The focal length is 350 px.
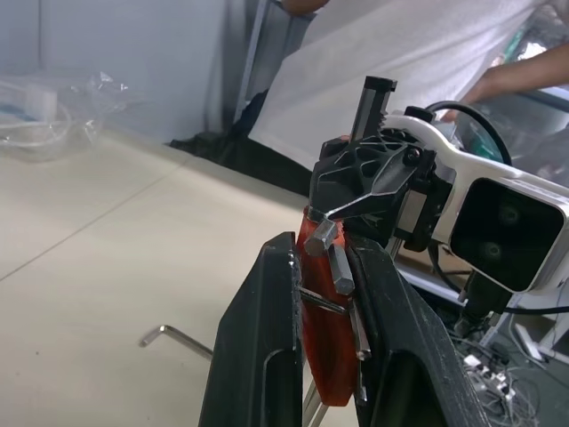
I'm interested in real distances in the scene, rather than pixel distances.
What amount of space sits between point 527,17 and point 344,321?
0.718 m

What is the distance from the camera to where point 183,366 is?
0.872 ft

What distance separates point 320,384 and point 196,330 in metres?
0.242

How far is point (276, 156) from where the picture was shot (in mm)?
683

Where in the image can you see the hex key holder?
[324,355]

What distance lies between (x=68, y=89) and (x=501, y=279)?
1.831ft

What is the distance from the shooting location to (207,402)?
5.7 cm

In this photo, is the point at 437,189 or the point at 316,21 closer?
the point at 437,189

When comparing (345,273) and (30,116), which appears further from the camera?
(30,116)

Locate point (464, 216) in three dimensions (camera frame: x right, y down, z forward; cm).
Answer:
(7.8, 0.1, 15.0)

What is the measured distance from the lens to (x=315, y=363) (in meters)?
0.081

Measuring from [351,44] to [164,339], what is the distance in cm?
51.7

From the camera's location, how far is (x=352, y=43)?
0.567 m

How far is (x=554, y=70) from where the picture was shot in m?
0.612

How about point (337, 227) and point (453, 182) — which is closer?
point (337, 227)

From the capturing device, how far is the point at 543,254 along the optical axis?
13.5 cm

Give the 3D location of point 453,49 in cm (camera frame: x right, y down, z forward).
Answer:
(27.2, -26.6, 55.7)

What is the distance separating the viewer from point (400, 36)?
0.549 metres
